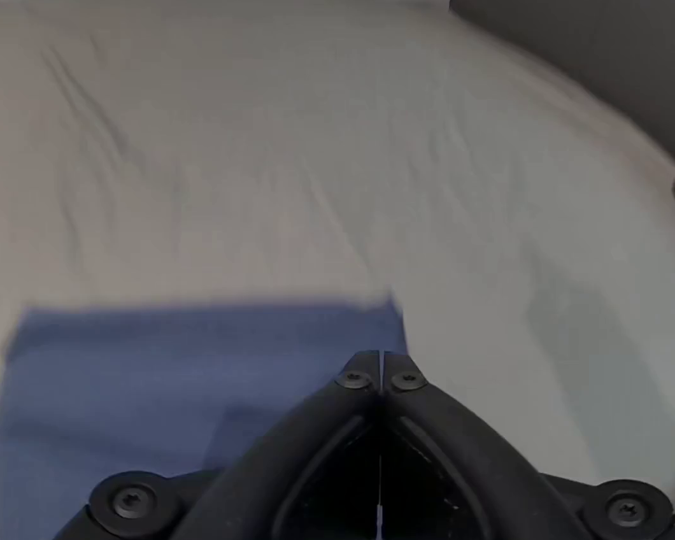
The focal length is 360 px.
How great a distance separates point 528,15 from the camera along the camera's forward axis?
74.8 cm

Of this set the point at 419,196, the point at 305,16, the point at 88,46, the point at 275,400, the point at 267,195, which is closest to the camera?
the point at 275,400

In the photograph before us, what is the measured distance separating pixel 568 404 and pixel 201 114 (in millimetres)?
418

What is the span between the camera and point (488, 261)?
28.3cm

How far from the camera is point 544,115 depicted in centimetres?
50.6

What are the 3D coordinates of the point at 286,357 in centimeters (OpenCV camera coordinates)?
(-3.0, 5.2, 21.1)

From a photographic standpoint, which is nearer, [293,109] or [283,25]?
[293,109]

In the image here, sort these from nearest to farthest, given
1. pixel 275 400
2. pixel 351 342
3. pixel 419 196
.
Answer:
pixel 275 400
pixel 351 342
pixel 419 196

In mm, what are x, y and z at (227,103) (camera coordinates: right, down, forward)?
(-127, -178, 363)

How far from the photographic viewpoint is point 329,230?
27.6 cm

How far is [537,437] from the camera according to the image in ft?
0.64

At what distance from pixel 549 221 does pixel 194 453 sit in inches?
14.21

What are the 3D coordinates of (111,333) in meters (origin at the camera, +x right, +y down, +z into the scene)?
(-0.136, 0.044, 0.194)

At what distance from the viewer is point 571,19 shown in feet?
2.03

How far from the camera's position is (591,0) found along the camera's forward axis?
53.7 cm

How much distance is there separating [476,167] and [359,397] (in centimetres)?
34.6

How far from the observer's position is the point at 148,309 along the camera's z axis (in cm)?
21.0

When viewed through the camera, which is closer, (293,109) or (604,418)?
(604,418)

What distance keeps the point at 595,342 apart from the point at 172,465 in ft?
0.99

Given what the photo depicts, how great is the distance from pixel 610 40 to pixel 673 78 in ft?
0.62

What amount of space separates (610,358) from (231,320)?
0.28m

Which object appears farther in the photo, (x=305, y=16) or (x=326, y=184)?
(x=305, y=16)

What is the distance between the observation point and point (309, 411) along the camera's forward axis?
82mm
